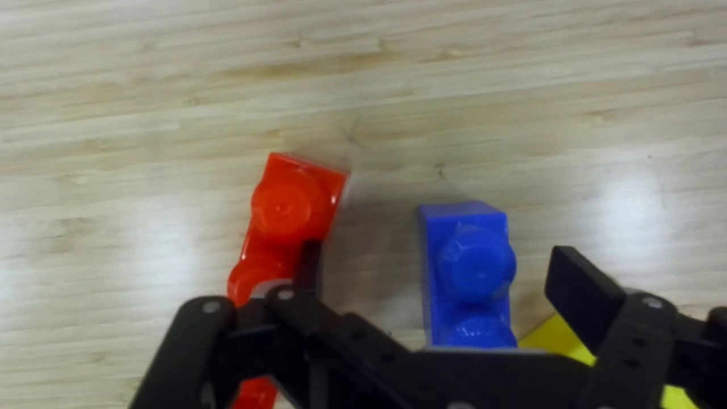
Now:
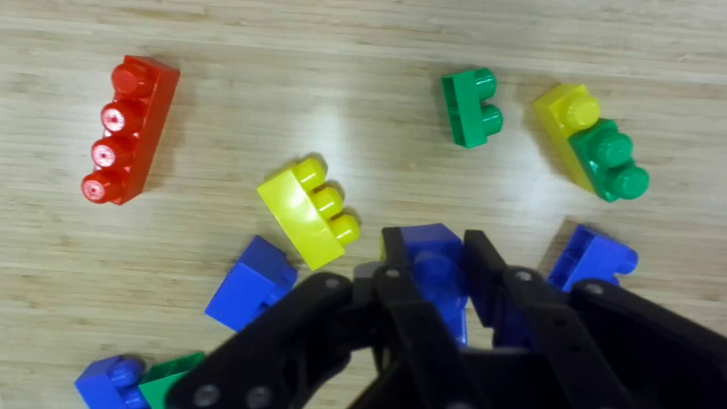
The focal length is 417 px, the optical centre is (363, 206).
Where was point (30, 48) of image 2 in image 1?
[77, 175]
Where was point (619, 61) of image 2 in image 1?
out of view
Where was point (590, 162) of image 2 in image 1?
out of view
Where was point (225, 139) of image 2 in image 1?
hidden
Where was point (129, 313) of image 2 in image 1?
out of view
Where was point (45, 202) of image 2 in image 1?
out of view
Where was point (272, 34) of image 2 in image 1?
[513, 64]
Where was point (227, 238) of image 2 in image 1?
out of view
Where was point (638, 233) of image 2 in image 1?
out of view
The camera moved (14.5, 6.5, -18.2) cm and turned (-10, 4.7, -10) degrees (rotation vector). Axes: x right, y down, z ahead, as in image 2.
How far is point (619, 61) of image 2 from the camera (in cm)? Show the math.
Same point in image 1: out of view, so can't triangulate
Depth by eye ≈ 36.9 cm
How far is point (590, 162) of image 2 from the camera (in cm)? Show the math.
Same point in image 1: out of view, so can't triangulate
Depth by eye ≈ 34.0 cm
